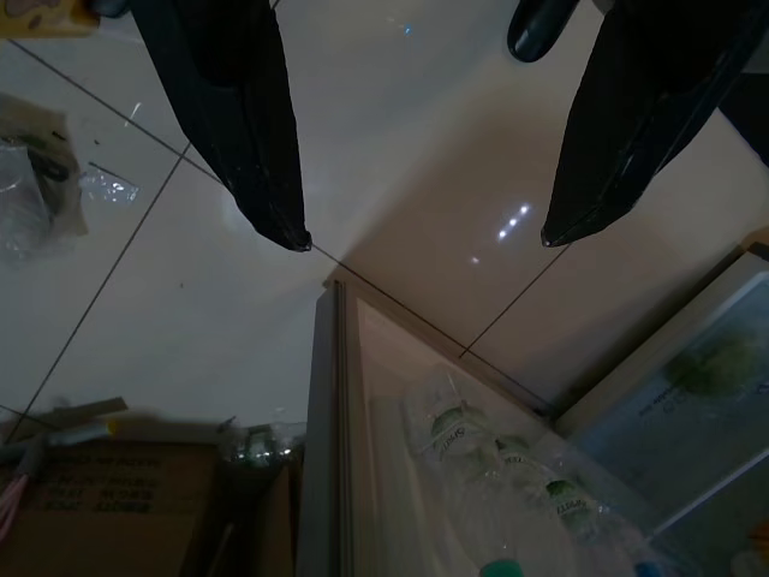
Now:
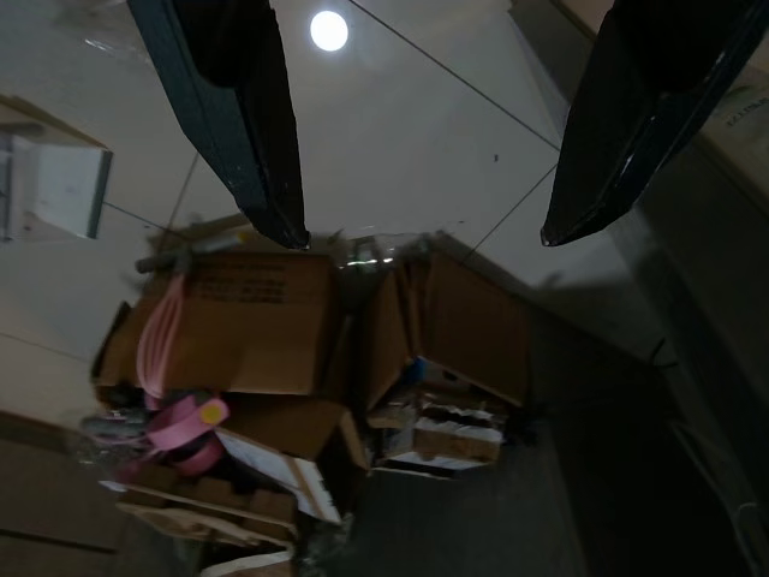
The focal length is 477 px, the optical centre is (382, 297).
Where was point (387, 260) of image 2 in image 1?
[283, 452]
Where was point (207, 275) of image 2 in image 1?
[60, 474]
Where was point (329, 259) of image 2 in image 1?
[217, 450]
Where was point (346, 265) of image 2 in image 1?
[236, 457]
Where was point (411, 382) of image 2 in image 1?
out of view
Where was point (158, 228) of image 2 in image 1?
[11, 413]
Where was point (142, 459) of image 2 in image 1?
out of view
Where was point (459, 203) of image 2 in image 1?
hidden
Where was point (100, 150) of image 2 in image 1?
out of view
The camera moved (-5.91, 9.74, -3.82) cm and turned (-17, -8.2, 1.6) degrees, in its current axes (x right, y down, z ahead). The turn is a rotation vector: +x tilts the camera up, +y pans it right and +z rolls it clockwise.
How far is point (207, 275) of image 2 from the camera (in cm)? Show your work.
In image 1: (60, 474)
Lens distortion: small
Corrected for the turn = (60, 474) rotated by (17, 8.2, -1.6) degrees = (169, 324)
Parallax in y = 324 - 275 = 49 px
Pixels from centre = 324 - 297 = 27 px
Depth = (focal length * move down - pixels from centre * move ahead) / parallax = (477 * 9.74 - 27 * (-3.82)) / 49 = (4645.98 - (-103.14)) / 49 = 4749.12 / 49 = 96.9 cm
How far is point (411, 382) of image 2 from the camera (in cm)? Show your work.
In image 1: out of view, so can't triangulate
Estimated depth ≈ 87.2 cm
